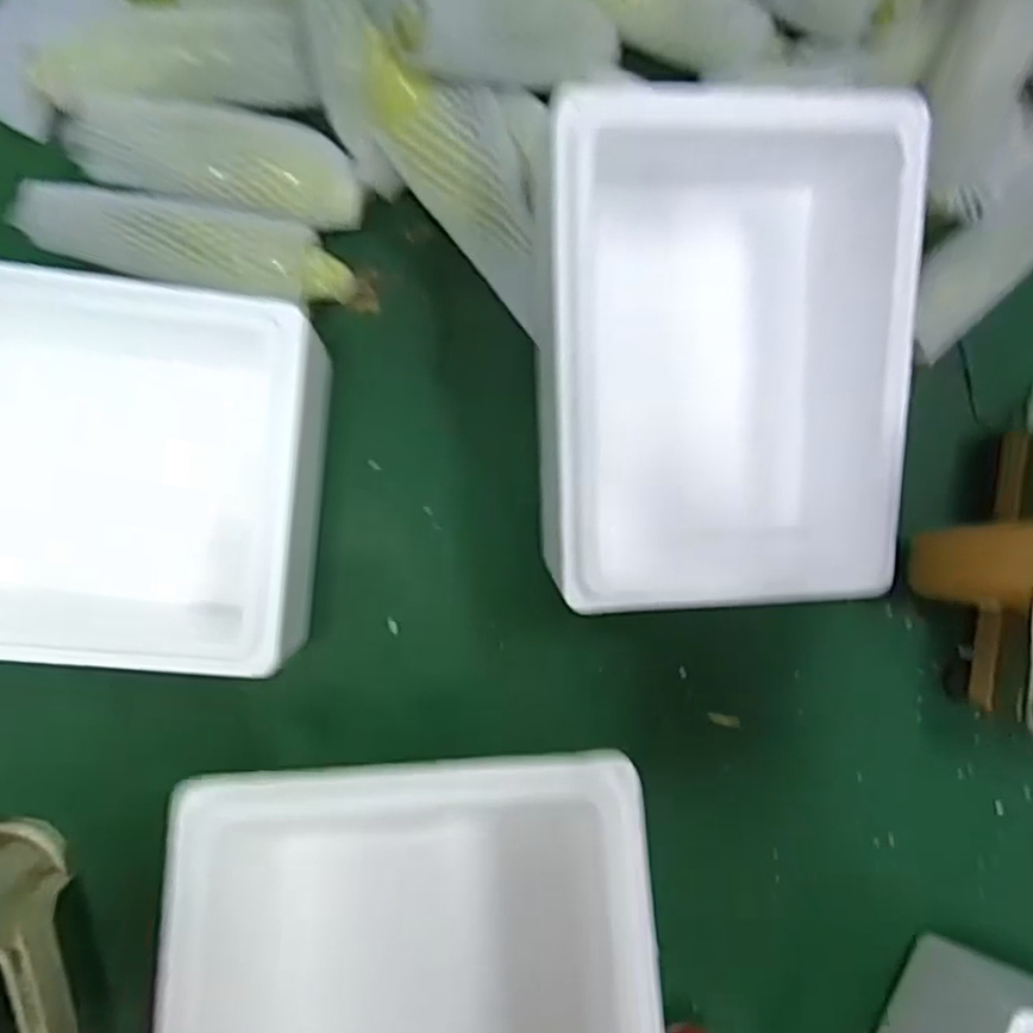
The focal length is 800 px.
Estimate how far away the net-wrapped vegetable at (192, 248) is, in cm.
64.4
